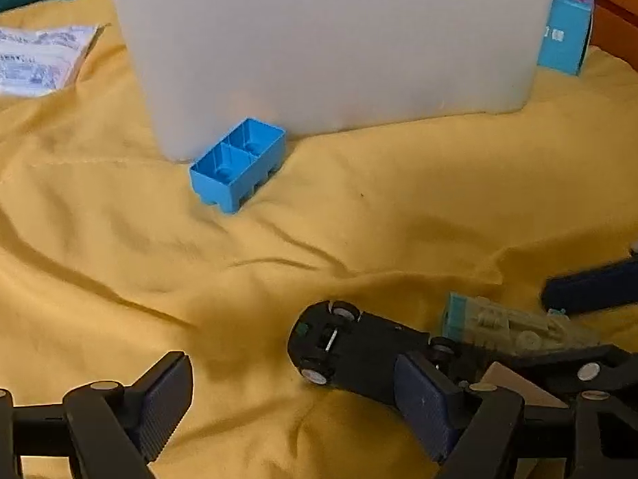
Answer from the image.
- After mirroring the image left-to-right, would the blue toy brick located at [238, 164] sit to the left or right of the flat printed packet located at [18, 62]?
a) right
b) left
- b
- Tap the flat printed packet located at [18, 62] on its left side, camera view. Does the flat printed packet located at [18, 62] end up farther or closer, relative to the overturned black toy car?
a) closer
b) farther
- a
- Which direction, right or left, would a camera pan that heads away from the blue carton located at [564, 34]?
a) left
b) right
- a
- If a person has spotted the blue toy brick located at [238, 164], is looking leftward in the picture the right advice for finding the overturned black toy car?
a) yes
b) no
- b
